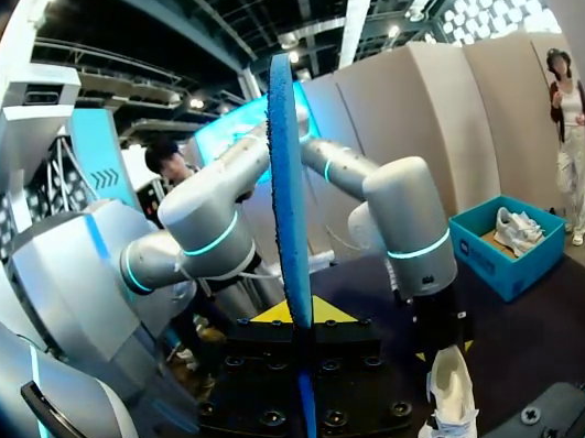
distance from the spot at (414, 133) to the spot at (127, 299) (metres): 1.9
distance from the spot at (358, 315) to the spot at (290, 34) (metres): 5.2
distance from the spot at (401, 188) to the spot at (192, 74) (metres): 5.6
camera depth of the spot at (414, 133) (metres): 1.5
the spot at (192, 74) depth estimate (metres): 4.1
the spot at (358, 315) depth value (metres): 0.7
